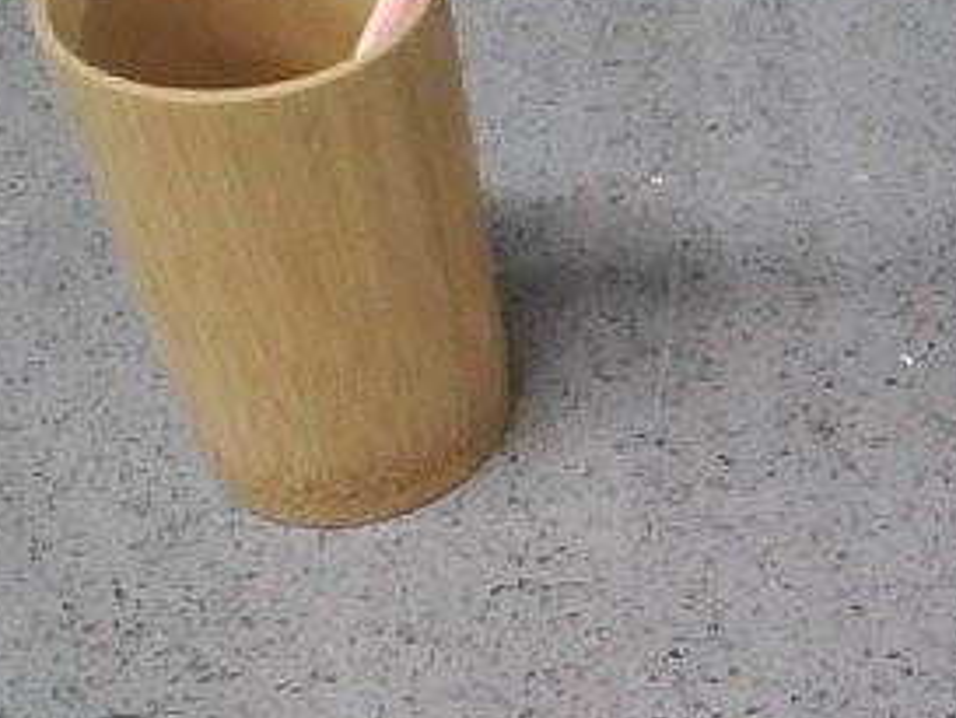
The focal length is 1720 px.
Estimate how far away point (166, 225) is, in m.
0.34
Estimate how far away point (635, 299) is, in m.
0.46
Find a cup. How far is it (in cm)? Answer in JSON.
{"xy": [295, 204], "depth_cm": 33.2}
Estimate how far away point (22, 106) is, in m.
0.52
